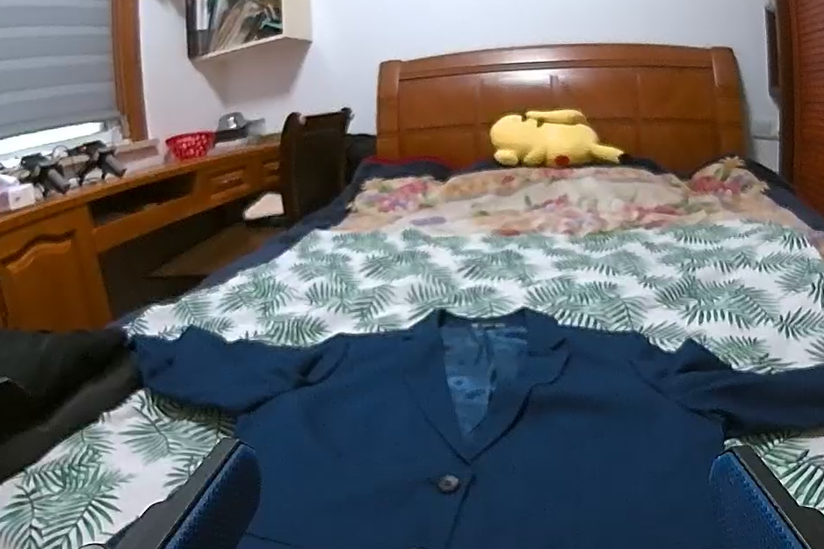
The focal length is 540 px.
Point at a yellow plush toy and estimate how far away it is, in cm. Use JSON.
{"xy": [546, 136], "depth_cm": 179.8}
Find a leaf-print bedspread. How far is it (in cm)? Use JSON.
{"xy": [752, 291], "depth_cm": 74.5}
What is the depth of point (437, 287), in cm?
91.4
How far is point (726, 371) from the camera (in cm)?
50.5
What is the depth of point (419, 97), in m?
2.050
